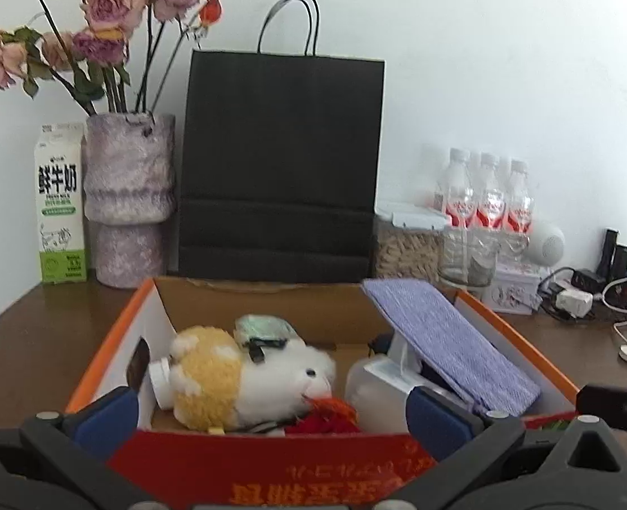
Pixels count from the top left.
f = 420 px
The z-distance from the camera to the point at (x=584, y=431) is 7.6 centimetres.
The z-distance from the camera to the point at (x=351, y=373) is 28.2 centimetres.
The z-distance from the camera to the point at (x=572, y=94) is 66.3 centimetres.
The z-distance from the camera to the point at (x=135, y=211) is 51.3 centimetres.
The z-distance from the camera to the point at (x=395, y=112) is 64.2 centimetres.
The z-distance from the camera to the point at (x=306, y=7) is 56.9 centimetres.
